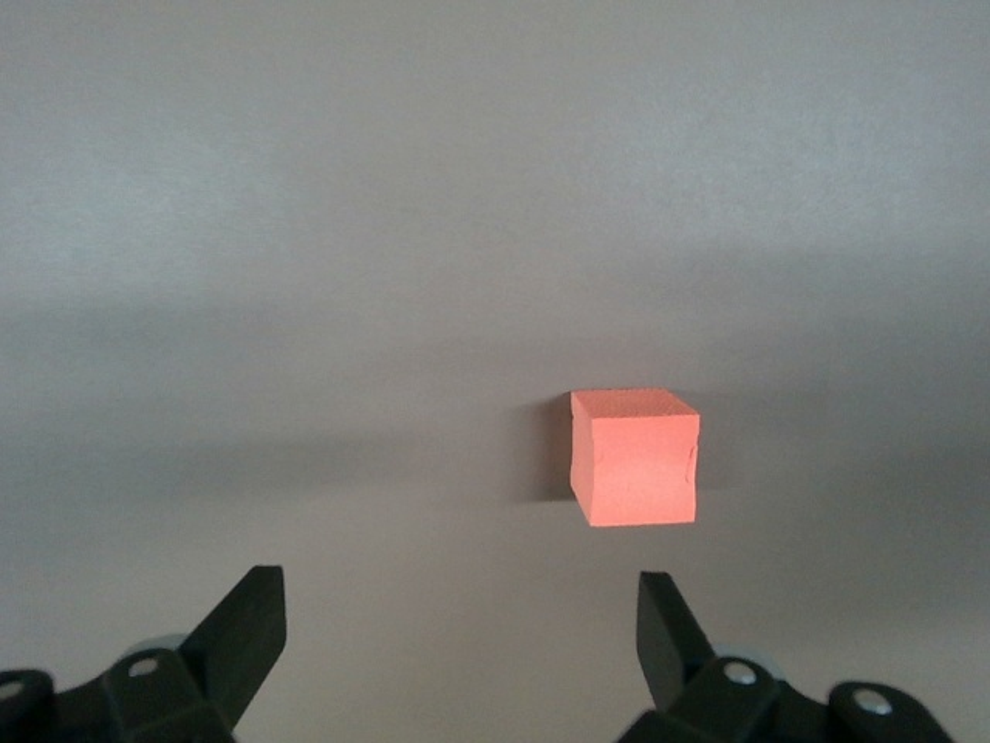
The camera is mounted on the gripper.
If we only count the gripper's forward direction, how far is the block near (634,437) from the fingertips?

~154 millimeters

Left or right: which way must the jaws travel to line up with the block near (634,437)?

right

